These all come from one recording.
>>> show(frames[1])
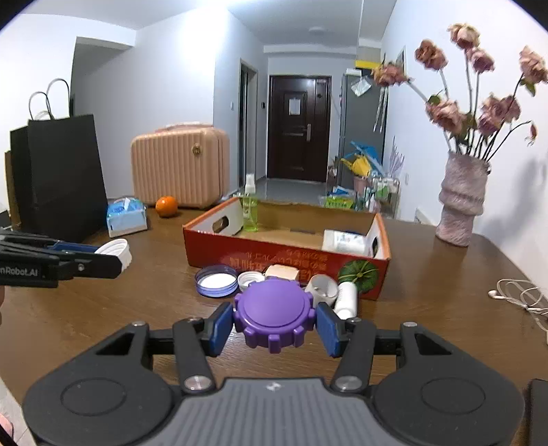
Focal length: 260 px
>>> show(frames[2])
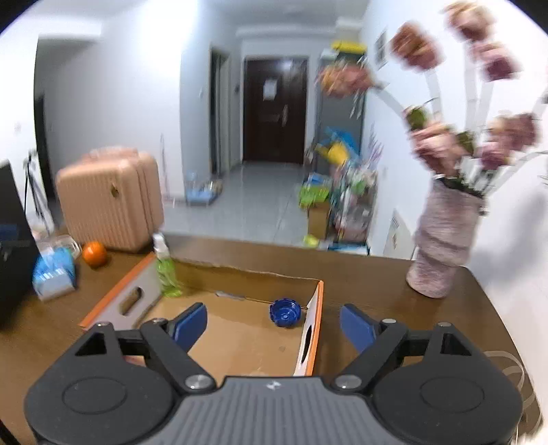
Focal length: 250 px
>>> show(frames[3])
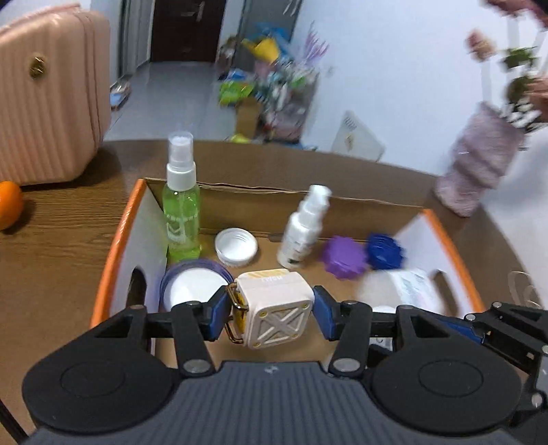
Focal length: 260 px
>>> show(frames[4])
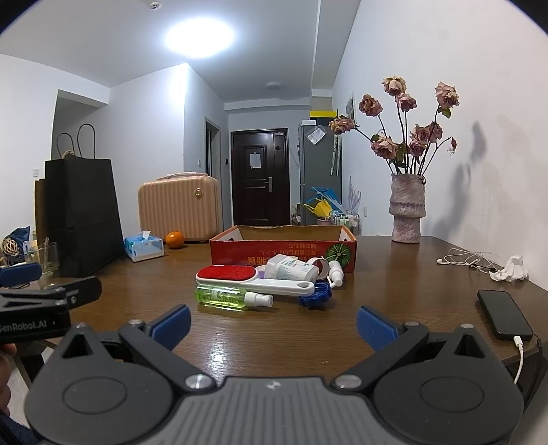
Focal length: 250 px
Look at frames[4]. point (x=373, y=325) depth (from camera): 4.2 inches.
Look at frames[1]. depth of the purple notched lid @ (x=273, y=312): 4.8 inches.
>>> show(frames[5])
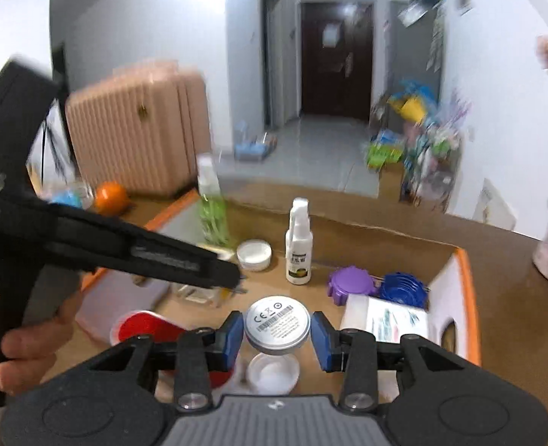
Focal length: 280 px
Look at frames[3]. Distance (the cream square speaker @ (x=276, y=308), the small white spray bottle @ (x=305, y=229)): 4.0 inches.
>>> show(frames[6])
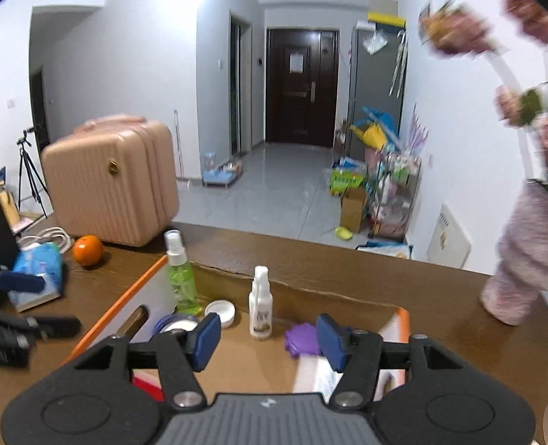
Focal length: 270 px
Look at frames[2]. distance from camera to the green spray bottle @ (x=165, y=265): 16.5 inches.
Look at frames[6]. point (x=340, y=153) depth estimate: 140.6 inches.
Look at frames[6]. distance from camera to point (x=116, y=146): 15.1 inches.
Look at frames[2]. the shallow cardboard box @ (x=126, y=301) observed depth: 14.9 inches.
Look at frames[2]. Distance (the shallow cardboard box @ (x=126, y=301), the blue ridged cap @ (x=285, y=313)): 10.8 inches.
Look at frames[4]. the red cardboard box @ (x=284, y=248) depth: 21.0 inches.
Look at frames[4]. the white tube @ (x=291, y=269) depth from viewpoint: 16.9 inches.
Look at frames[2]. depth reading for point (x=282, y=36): 130.3 inches.
